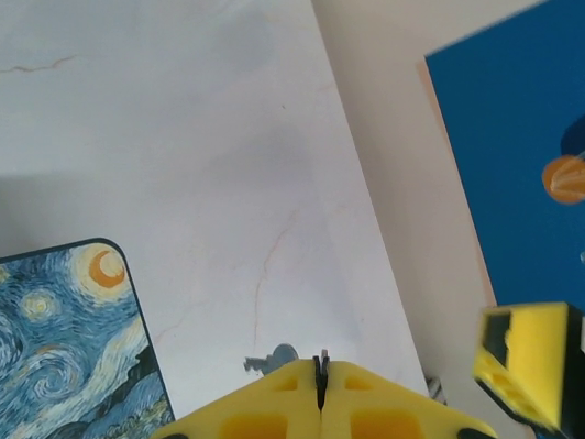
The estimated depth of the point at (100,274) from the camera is 23 cm.
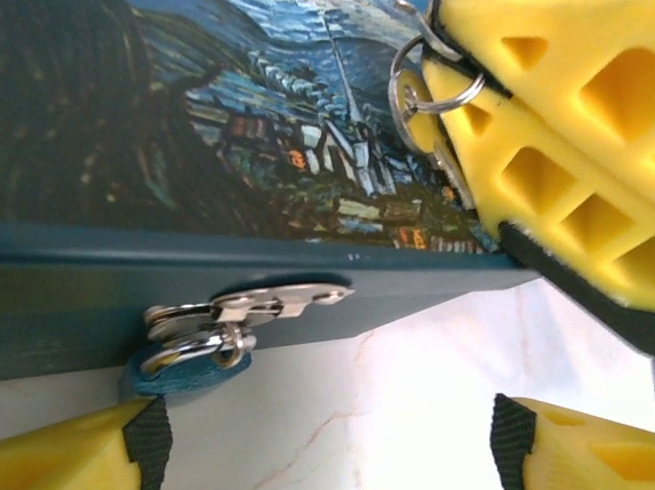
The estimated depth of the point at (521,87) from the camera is 6 cm.
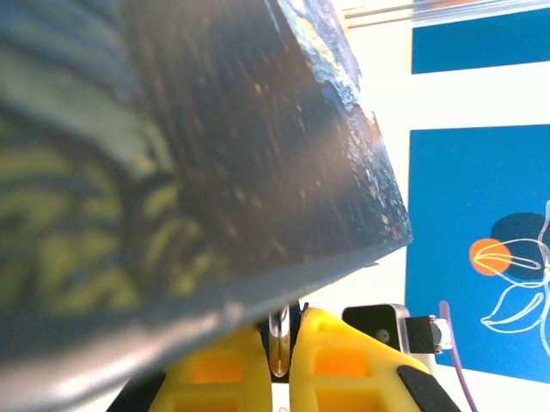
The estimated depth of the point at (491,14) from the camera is 61 cm.
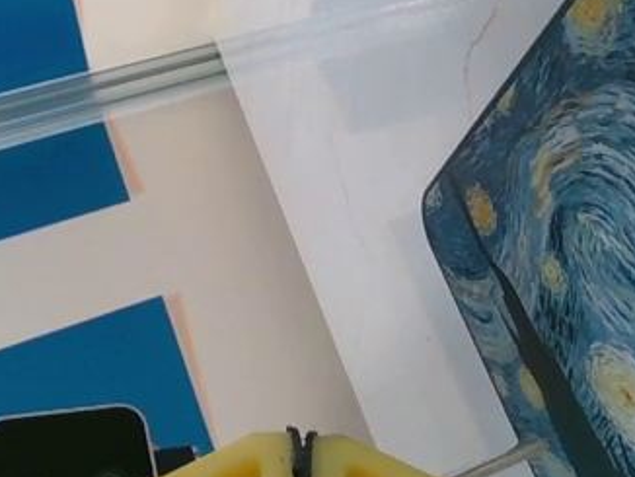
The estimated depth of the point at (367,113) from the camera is 45 cm.
